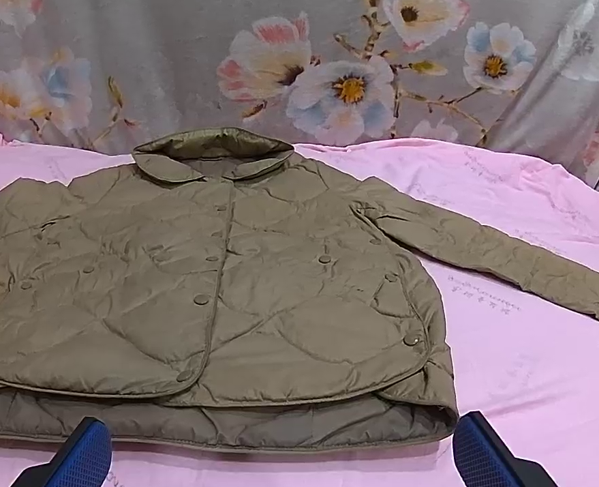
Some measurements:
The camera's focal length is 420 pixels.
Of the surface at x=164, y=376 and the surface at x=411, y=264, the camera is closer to the surface at x=164, y=376.
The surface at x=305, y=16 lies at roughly 71 centimeters from the camera.
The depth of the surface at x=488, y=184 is 80 centimeters.
